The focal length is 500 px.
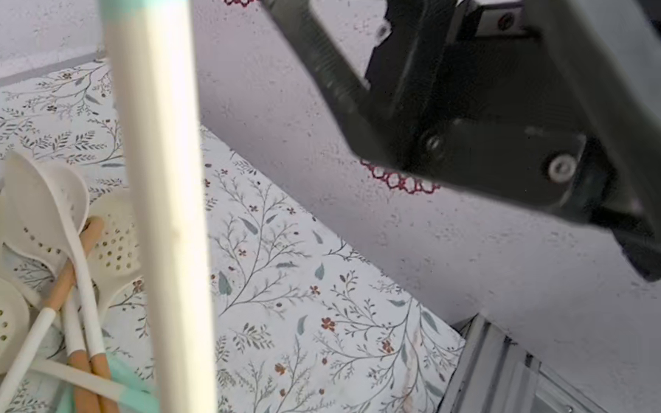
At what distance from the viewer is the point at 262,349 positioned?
56.5 centimetres

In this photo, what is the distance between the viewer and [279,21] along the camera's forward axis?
14.0 centimetres

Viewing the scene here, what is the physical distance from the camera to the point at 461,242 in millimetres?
756

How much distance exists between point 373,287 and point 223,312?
0.235m

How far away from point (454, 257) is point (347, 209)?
0.532 ft

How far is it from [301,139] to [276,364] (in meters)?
0.353

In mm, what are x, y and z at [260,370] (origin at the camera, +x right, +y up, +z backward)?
(-82, -165, -547)

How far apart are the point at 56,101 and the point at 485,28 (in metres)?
0.693

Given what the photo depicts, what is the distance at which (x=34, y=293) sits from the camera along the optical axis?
18.24 inches

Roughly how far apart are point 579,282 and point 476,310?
13.4 cm

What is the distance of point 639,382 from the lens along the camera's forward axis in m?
0.737

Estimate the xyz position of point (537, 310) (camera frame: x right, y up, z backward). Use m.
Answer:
(0.255, -0.124, -0.754)

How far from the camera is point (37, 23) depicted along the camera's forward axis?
0.676 m

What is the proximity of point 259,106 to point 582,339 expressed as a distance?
529mm

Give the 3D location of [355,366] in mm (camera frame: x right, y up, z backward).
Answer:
(20, -172, -618)

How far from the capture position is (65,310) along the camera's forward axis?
45.9cm

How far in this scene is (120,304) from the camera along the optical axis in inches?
20.00

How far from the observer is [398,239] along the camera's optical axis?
799 millimetres
